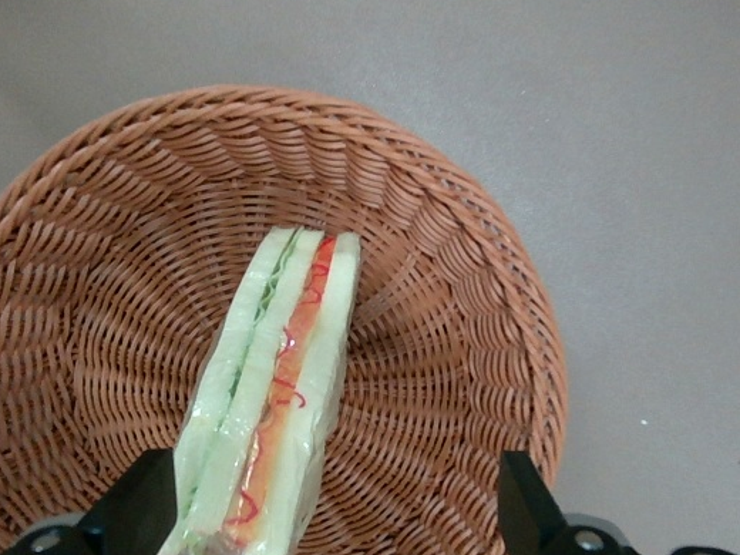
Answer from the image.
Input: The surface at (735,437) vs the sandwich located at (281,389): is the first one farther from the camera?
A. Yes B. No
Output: A. Yes
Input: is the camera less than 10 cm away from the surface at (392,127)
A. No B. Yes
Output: A. No
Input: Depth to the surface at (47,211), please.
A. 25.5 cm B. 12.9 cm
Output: A. 25.5 cm
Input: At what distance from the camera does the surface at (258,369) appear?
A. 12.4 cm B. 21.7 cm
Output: B. 21.7 cm
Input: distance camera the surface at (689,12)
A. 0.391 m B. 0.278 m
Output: B. 0.278 m
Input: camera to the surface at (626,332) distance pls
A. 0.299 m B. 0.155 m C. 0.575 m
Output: A. 0.299 m
